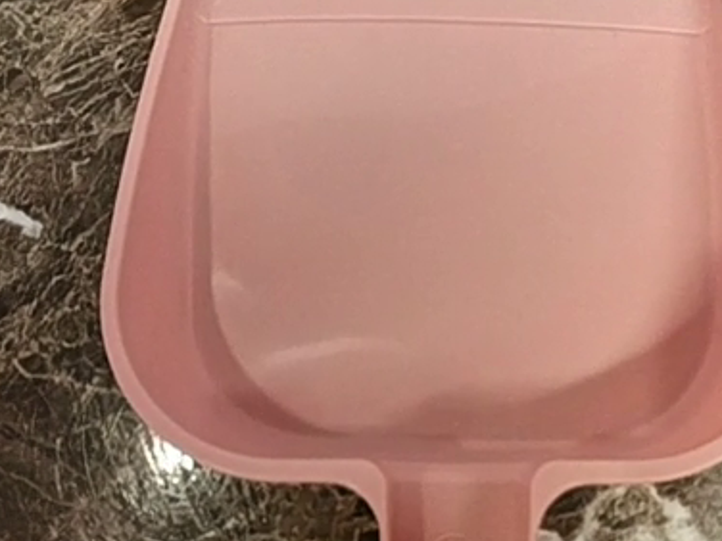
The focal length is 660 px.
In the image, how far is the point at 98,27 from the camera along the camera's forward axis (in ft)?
0.567

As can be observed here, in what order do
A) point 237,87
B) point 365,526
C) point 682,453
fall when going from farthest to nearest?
point 237,87 → point 365,526 → point 682,453

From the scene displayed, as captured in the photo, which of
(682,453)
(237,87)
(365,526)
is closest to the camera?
(682,453)

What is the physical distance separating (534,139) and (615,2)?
0.156 feet

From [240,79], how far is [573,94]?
81mm

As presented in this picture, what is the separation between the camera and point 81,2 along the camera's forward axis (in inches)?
6.93

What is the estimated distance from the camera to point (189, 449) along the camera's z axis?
0.108 meters

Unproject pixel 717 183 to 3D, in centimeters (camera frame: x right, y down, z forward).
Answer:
(8.2, -2.1, 13.6)

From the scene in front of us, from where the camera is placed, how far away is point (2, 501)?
0.147 metres

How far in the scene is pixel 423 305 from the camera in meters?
0.142

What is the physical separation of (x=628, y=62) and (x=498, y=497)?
11.2 centimetres

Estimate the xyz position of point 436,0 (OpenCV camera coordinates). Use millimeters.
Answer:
(18, -69, 158)

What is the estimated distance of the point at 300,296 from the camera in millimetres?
146

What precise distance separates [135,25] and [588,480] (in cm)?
16.1

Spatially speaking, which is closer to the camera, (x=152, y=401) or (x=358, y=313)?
(x=152, y=401)

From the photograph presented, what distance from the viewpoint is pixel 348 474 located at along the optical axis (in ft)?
0.336

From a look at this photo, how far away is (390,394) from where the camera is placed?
13.9 cm

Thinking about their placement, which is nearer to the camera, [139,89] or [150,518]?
[150,518]

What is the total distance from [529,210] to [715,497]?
0.259ft

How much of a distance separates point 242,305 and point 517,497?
2.99 inches

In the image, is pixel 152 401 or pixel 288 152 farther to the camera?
pixel 288 152

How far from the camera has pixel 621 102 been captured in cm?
14.7

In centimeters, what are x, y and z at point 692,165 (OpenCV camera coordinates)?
(7.8, -2.5, 14.1)
